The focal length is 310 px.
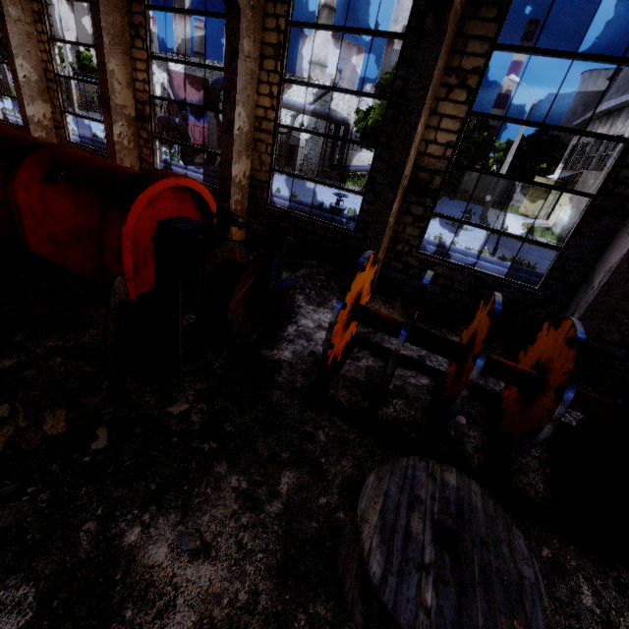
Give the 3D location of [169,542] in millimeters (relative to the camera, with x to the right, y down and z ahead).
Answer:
(-1358, 2131, 2945)

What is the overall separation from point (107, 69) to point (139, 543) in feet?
38.1

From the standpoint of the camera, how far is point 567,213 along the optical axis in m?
27.0

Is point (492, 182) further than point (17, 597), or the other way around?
point (492, 182)

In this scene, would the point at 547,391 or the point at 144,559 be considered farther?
the point at 547,391

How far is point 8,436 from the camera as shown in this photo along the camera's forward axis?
3.35 meters

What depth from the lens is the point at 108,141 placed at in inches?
387

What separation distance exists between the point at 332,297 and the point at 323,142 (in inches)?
1113

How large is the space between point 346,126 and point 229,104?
83.6ft

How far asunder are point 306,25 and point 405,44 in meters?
2.36

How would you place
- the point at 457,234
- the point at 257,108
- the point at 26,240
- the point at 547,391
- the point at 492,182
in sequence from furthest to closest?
the point at 492,182 → the point at 457,234 → the point at 257,108 → the point at 26,240 → the point at 547,391

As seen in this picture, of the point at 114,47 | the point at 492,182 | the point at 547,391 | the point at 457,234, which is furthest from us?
the point at 492,182

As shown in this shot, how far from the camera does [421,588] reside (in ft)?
7.82

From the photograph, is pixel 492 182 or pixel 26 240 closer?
pixel 26 240

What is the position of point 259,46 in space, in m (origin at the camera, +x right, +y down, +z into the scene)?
(-1.32, -6.48, 7.61)

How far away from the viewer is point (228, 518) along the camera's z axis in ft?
10.5

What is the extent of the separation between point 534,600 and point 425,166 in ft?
23.9

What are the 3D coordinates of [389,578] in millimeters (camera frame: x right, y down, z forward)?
(573, 2012, 2398)

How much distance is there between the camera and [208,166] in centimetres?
1641

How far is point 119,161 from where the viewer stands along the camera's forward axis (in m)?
10.1

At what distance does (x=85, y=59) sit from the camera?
61.2 metres

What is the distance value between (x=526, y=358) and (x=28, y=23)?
1703 centimetres

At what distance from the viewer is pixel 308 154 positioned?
3177cm
